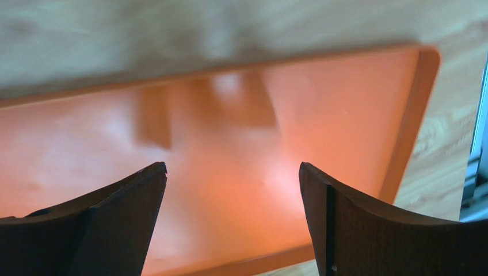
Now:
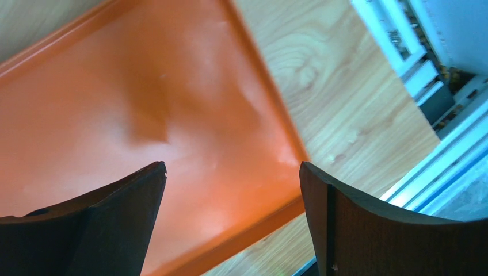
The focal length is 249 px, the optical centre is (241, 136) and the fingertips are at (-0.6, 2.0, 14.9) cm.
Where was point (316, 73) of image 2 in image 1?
[426, 147]
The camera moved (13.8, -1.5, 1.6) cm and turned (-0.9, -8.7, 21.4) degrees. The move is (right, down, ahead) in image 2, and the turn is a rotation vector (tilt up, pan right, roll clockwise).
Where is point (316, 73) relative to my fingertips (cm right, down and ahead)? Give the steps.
Match in image 1: (426, 147)
Lens distortion: small
With the camera's turn undone = (426, 147) rotated by (0.9, 8.7, -21.4) degrees = (481, 59)
Parallax in x = 481 - 316 = 165 px
Pixels from centre = 481 - 241 = 240 px
Depth = (focal length · move right - pixels from centre · move ahead) / parallax = (249 · 13.8 - 240 · 1.6) / 165 = (3436.2 - 384) / 165 = 3052.2 / 165 = 18.5 cm
Right of the camera = (x - centre x) · depth / focal length = (316 - 241) · 18.5 / 249 = 5.6 cm
Down from the camera = (y - centre y) · depth / focal length = (73 - 136) · 18.5 / 249 = -4.7 cm
From the fingertips = (right, down, depth) - fingertips = (5.6, -4.7, 18.5) - (-0.6, 2.0, 14.9) = (6.2, -6.7, 3.6) cm
Between the fingers? no
